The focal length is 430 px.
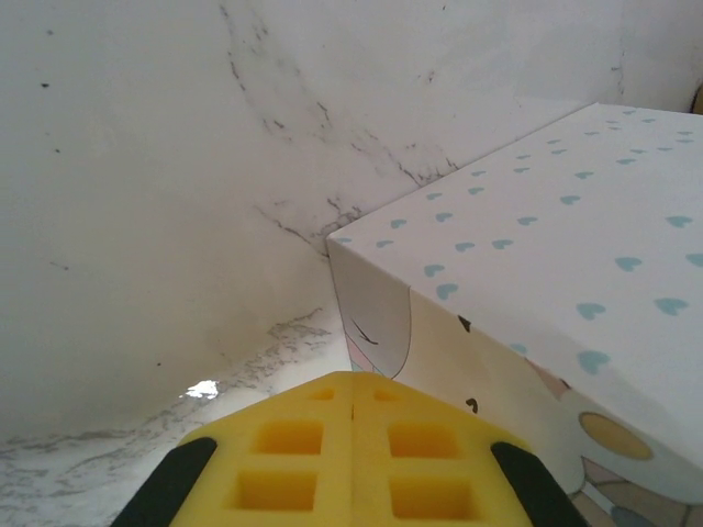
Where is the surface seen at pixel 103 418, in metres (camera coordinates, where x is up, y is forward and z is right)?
(-0.029, 0.079, -0.046)

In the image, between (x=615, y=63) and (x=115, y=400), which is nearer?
(x=115, y=400)

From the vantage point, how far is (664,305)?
2.39 inches

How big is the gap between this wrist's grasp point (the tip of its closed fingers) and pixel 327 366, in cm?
1.7

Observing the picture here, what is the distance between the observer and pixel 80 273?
67 mm

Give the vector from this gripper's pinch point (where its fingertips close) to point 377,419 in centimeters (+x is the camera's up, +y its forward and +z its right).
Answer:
(0.4, -2.6, 0.3)

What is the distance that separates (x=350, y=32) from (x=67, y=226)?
60 mm

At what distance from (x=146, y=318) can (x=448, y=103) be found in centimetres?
8.1

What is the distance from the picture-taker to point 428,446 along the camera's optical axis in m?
0.071

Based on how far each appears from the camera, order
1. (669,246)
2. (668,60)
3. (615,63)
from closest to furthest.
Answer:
(669,246) < (615,63) < (668,60)

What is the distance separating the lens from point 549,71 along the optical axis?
12.1 cm

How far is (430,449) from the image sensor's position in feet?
0.232

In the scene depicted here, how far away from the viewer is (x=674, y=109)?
0.604ft

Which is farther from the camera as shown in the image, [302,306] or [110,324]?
[302,306]

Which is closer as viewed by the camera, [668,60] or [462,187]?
[462,187]

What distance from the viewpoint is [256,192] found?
0.081 meters

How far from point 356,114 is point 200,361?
0.060 m

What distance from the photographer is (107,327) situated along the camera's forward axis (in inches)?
2.88

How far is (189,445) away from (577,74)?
0.469 feet

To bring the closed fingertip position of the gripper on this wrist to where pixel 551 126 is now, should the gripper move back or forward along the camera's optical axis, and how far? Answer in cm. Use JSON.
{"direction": "forward", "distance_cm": 3.3}

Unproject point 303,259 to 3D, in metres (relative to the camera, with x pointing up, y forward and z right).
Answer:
(0.001, 0.093, -0.010)

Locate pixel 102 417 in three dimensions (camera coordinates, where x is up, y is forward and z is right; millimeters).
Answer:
(-29, 78, -46)

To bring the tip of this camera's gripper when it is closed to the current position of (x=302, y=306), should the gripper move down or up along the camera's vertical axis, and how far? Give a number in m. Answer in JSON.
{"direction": "up", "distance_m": 0.020}

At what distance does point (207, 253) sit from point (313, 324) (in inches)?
1.31

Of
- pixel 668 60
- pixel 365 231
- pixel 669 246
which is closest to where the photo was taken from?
pixel 669 246

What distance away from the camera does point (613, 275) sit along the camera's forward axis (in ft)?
0.221

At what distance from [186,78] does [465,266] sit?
0.055 metres
